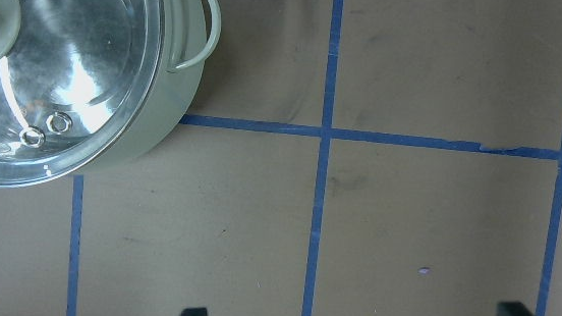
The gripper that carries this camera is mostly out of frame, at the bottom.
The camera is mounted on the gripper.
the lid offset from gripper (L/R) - 0.215 m left
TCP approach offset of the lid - 0.252 m
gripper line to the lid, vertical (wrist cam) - 0.150 m up
